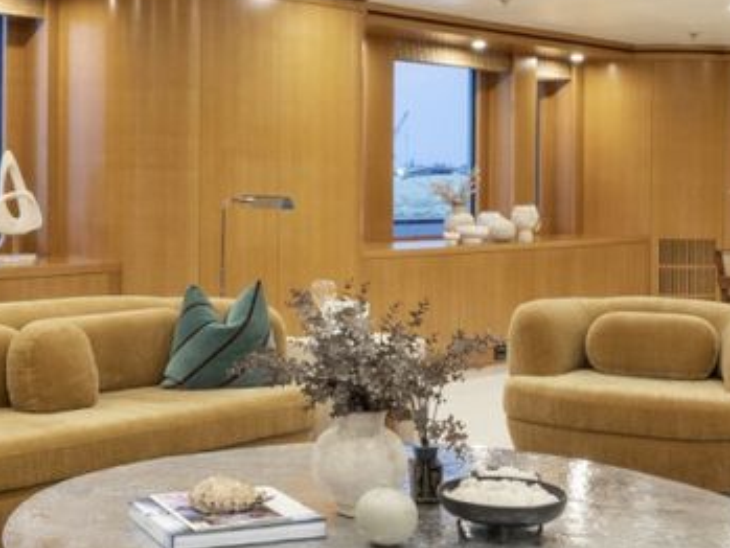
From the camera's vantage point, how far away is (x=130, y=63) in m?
7.32

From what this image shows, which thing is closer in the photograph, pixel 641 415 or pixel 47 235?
pixel 641 415

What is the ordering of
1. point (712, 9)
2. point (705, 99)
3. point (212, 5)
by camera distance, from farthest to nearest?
point (705, 99), point (712, 9), point (212, 5)

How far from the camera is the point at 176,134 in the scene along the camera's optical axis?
7407 mm

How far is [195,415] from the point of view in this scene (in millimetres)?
4968

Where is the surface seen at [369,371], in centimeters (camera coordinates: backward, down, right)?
(-326, 24, 1)

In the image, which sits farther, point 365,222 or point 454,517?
point 365,222

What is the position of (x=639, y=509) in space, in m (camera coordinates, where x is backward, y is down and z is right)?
(-3.53, 0.62, 0.71)

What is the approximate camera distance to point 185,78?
24.2ft

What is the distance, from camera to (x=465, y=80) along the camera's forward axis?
11.1m

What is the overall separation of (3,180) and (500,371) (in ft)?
13.0

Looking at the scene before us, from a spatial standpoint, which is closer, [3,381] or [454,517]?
[454,517]

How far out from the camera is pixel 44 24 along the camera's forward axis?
766cm

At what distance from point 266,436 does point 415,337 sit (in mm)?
2044

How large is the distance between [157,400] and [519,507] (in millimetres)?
2318

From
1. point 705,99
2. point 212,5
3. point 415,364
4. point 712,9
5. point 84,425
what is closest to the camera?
point 415,364

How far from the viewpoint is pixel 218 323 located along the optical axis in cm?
556

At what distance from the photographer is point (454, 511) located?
3.19 metres

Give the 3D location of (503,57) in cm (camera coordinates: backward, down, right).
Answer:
(-1104, -180, 113)

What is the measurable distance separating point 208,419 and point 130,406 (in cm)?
30

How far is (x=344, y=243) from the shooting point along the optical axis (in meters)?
8.38

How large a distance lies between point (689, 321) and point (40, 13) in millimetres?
4109

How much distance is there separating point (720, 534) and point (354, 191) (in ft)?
17.5
